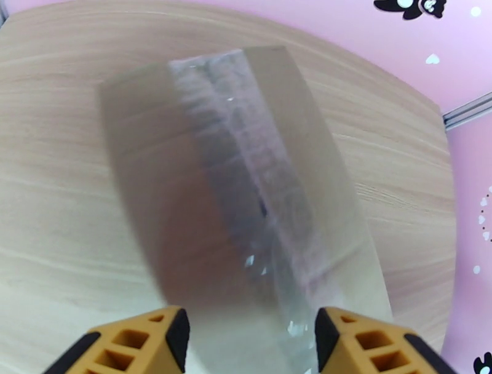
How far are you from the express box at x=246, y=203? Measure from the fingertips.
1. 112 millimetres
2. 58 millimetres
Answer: 2. 58 millimetres
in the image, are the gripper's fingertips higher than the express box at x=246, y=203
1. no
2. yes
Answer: 1. no
